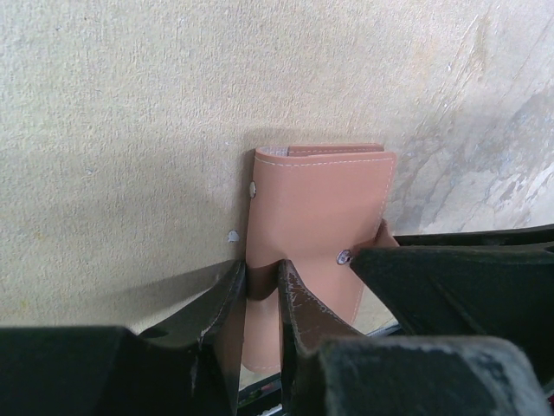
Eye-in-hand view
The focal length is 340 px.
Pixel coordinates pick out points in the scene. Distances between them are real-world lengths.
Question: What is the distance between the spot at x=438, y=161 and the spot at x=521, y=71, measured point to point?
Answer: I'd say 3.4 inches.

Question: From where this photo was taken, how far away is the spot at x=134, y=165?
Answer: It's about 4.4 inches away.

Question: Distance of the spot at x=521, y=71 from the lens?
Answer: 8.6 inches or so.

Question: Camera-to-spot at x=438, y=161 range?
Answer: The camera is 8.1 inches from the spot at x=438, y=161.

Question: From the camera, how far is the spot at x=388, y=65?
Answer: Around 6.1 inches.

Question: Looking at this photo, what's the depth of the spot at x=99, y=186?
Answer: Around 4.2 inches.

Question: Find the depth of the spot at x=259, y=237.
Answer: 5.4 inches from the camera.

